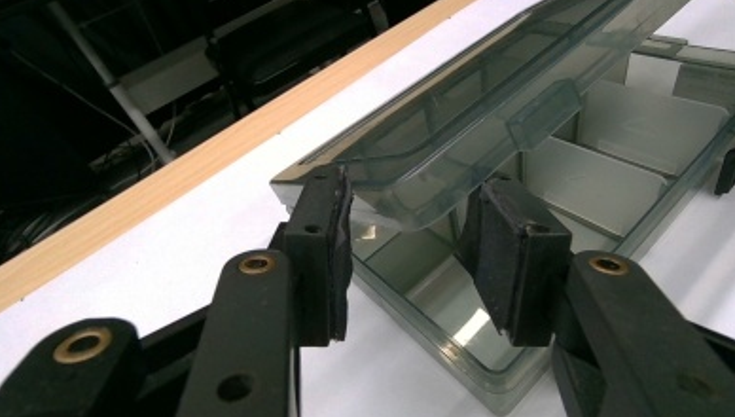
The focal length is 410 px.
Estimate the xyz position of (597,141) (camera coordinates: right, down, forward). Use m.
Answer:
(0.124, -0.036, 0.216)

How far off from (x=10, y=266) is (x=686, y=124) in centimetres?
46.0

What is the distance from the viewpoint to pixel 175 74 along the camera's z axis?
143.4 cm

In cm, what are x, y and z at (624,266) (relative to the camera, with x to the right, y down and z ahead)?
(4.5, 1.0, 7.0)

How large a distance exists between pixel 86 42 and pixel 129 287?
1.322 m

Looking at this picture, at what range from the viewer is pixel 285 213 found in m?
0.257

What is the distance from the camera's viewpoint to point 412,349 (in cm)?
17.2

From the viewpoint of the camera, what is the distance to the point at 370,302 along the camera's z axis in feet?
0.637

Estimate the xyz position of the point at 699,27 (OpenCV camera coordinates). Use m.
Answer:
(0.234, -0.127, 0.277)

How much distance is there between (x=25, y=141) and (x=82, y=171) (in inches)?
6.35

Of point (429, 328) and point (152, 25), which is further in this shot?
point (152, 25)

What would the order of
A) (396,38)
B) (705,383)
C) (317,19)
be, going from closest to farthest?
(705,383) < (396,38) < (317,19)

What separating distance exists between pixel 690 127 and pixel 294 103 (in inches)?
12.61

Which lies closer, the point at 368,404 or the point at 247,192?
the point at 368,404

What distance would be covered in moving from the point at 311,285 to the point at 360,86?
0.948 feet

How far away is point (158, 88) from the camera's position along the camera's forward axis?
4.707 ft

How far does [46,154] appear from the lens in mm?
1274

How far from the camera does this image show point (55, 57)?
138.3 cm

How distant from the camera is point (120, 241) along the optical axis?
0.283 meters

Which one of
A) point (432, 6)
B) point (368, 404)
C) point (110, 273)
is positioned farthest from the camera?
point (432, 6)

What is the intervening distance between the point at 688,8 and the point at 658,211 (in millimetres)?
260

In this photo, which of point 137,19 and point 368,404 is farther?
point 137,19

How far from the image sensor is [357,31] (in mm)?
1122
